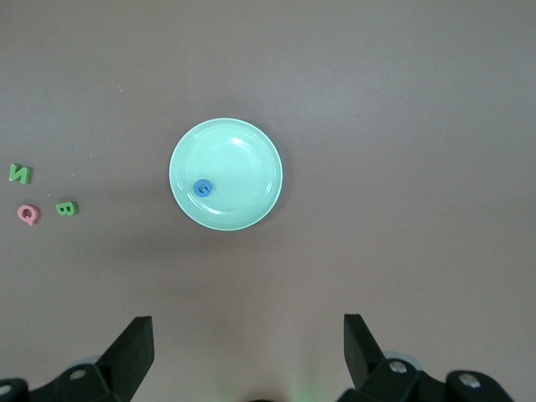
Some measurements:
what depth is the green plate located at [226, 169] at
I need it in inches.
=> 23.1 in
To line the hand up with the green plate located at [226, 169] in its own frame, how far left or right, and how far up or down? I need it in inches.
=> 2.5 in left and 2.7 in up
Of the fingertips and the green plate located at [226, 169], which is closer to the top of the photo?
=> the green plate located at [226, 169]
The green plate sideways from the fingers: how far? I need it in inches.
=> 2.5 in left
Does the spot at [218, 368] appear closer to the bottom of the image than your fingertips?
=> yes
